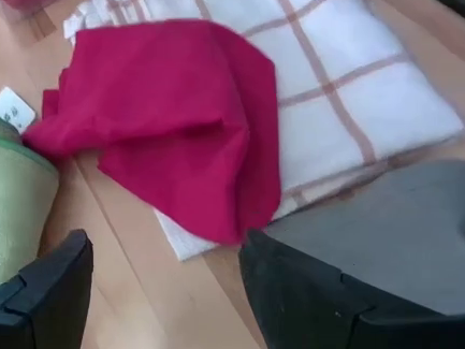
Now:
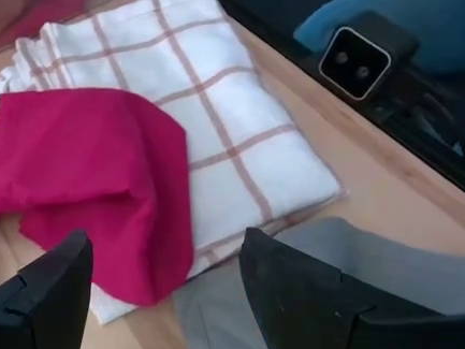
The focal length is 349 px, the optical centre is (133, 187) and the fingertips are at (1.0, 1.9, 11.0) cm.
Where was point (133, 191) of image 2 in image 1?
[225, 120]
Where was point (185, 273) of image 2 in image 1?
[270, 214]
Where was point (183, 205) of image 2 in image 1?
[271, 143]
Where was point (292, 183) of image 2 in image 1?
[401, 121]
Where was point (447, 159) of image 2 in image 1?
out of view
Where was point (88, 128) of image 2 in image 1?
[173, 59]
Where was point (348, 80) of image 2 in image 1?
out of view
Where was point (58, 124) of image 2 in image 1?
[140, 56]
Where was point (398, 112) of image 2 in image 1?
out of view
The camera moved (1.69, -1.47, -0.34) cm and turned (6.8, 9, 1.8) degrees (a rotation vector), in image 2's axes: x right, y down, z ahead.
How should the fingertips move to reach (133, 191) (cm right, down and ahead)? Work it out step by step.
In image 1: (225, 120)
Lens distortion: small
Corrected for the turn = (225, 120) rotated by (-6.8, -9, -1.8) degrees = (166, 162)
Disparity in x = 166 - 133 = 33 px
Pixels from centre = 166 - 133 = 33 px
Depth = (focal length * move right - pixels from centre * move ahead) / disparity = (349 * 1.69 - 33 * (-0.34)) / 33 = (589.81 - (-11.22)) / 33 = 601.03 / 33 = 18.2 cm
Right of the camera = (x - centre x) * depth / focal length = (133 - 133) * 18.2 / 349 = 0.0 cm
Down from the camera = (y - centre y) * depth / focal length = (191 - 187) * 18.2 / 349 = 0.2 cm
Offset = (right, down, depth) - fingertips = (0.0, 0.2, 18.2) - (1.0, 1.9, 11.0) = (-1.0, -1.7, 7.2) cm
If I closed now, would that point be between the fingertips? no
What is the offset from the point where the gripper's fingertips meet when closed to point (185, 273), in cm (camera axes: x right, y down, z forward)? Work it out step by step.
In image 1: (270, 214)
Lens distortion: small
Corrected for the turn = (270, 214) rotated by (-6.8, -9, -1.8) degrees = (213, 251)
Disparity in x = 213 - 185 = 28 px
Pixels from centre = 213 - 133 = 80 px
Depth = (focal length * move right - pixels from centre * move ahead) / disparity = (349 * 1.69 - 80 * (-0.34)) / 28 = (589.81 - (-27.2)) / 28 = 617.01 / 28 = 22.0 cm
Right of the camera = (x - centre x) * depth / focal length = (185 - 133) * 22.0 / 349 = 3.3 cm
Down from the camera = (y - centre y) * depth / focal length = (273 - 187) * 22.0 / 349 = 5.4 cm
Offset = (right, down, depth) - fingertips = (3.3, 5.4, 22.0) - (1.0, 1.9, 11.0) = (2.3, 3.5, 11.0) cm
If I closed now, would that point be between the fingertips? no
